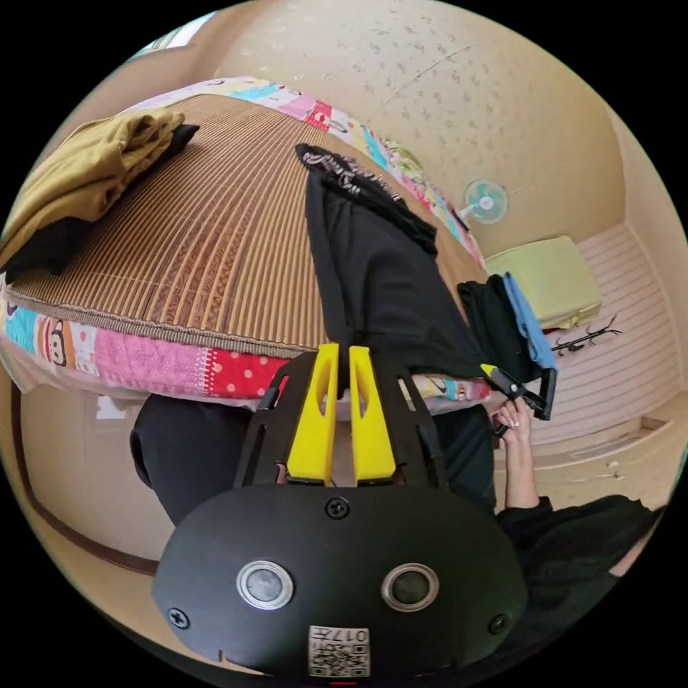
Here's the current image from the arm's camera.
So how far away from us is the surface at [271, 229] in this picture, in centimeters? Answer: 24.5 centimeters
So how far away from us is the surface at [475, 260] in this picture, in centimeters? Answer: 112.3 centimeters
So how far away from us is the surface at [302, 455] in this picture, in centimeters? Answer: 6.5 centimeters
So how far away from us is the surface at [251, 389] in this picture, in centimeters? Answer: 19.1 centimeters
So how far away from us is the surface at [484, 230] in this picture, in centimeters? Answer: 156.5 centimeters
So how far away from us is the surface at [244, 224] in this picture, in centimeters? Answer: 22.1 centimeters
